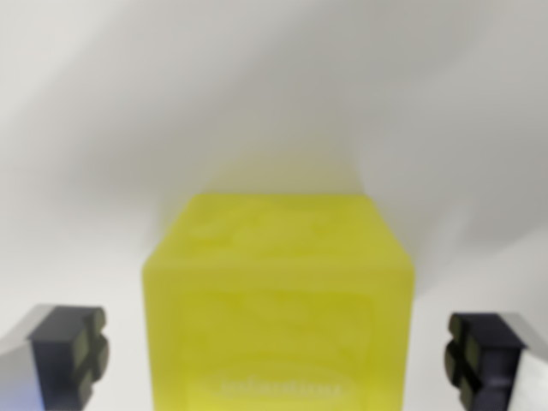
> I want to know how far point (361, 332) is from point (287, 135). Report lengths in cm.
6.4
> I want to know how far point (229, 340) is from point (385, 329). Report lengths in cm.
3.2
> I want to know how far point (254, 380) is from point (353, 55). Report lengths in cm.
9.0
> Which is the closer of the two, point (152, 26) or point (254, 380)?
point (254, 380)
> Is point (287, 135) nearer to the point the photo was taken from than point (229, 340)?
no
